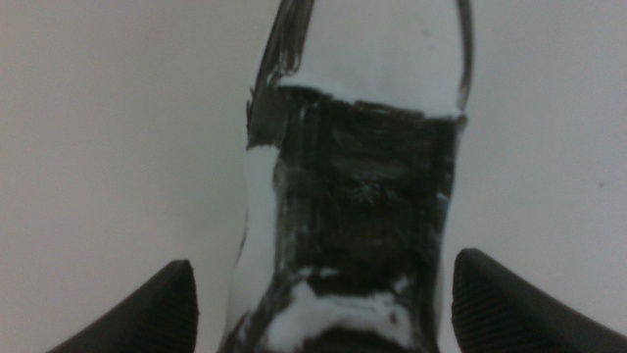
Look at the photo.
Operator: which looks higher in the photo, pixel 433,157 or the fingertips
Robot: pixel 433,157
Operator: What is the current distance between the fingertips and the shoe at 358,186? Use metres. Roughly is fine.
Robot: 0.04
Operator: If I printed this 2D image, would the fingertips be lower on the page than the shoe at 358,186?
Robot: yes
